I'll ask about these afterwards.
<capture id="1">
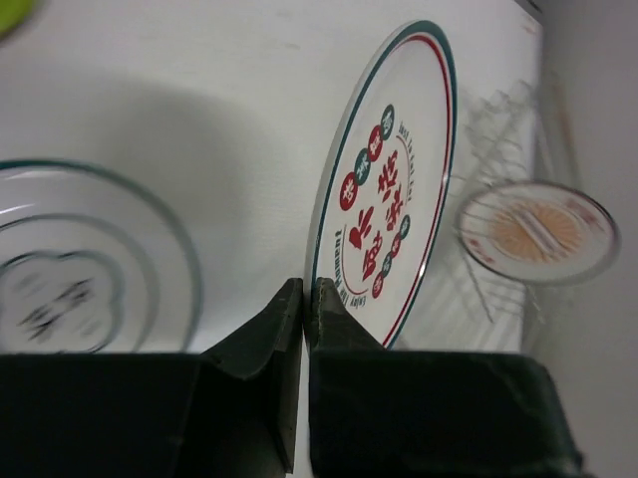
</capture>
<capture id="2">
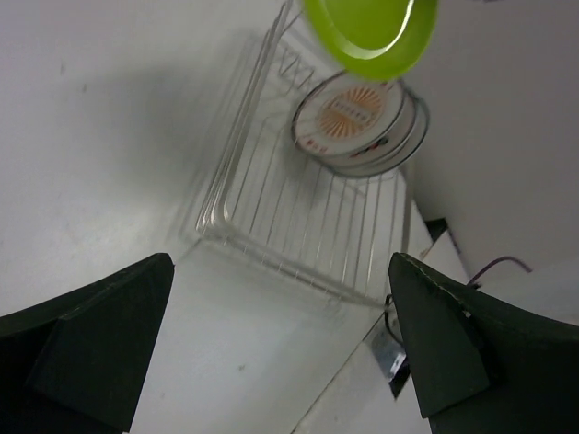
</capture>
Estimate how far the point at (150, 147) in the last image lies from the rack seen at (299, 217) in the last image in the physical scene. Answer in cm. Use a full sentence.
Taking depth into account, the rack seen at (299, 217) in the last image and the point at (150, 147) in the last image are 23.8 cm apart.
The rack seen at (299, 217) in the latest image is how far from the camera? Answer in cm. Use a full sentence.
Relative to the camera, the rack seen at (299, 217) in the latest image sits at a depth of 55.9 cm.
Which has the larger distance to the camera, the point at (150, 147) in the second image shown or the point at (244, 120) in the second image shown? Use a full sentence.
Given the point at (150, 147) in the second image shown and the point at (244, 120) in the second image shown, the farther one from the lens is the point at (244, 120) in the second image shown.
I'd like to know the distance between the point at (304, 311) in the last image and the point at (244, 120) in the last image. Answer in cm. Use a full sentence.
The 3D distance between the point at (304, 311) in the last image and the point at (244, 120) in the last image comes to 29.0 cm.
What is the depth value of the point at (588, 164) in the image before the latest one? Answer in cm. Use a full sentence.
The camera is separated from the point at (588, 164) in the image before the latest one by 69.0 cm.
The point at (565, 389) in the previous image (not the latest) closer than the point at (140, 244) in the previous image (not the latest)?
Nope.
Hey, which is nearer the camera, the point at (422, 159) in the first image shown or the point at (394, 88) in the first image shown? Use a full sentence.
Comparing the point at (422, 159) in the first image shown and the point at (394, 88) in the first image shown, the smaller distance from the camera belongs to the point at (394, 88) in the first image shown.
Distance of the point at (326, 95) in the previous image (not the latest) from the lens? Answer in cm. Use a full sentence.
Measured from the camera, the point at (326, 95) in the previous image (not the latest) is 37.6 cm away.
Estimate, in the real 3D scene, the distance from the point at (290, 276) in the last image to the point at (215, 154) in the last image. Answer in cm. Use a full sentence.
The point at (215, 154) in the last image lies at a distance from the point at (290, 276) in the last image of about 20.0 cm.
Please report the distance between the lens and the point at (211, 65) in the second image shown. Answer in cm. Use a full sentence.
The point at (211, 65) in the second image shown is at a depth of 51.7 cm.
